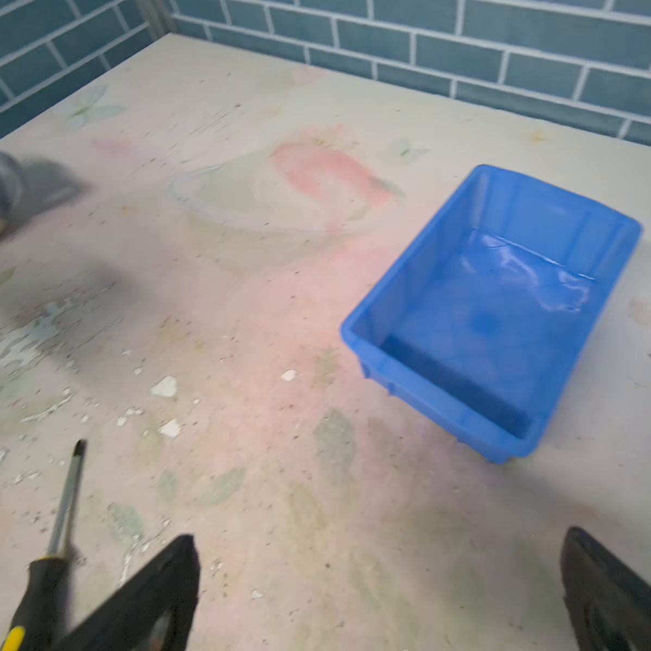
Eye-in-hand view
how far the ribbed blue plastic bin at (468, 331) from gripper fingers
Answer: about 22.5 centimeters
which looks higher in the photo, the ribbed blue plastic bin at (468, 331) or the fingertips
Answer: the ribbed blue plastic bin at (468, 331)
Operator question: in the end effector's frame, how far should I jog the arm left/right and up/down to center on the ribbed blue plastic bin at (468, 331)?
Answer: 8.4 centimeters to the right; 4.7 centimeters down
